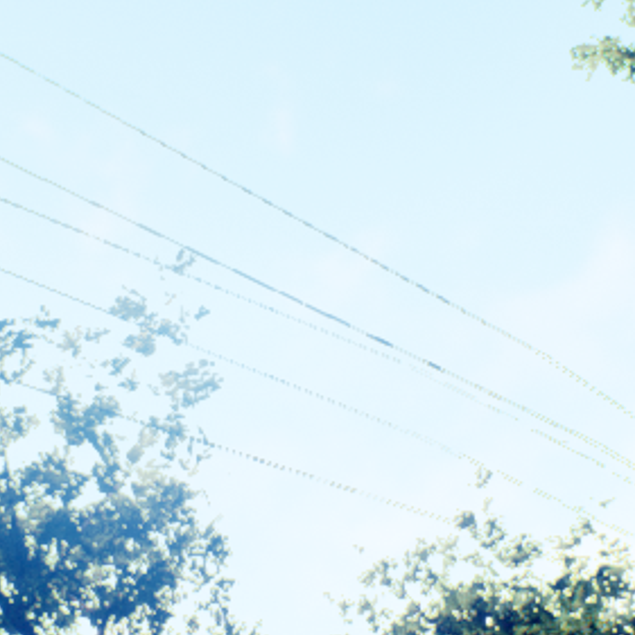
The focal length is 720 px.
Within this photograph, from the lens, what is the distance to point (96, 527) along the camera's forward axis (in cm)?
2004

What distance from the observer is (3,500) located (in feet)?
61.0

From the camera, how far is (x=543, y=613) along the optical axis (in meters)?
43.8

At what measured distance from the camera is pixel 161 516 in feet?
60.2
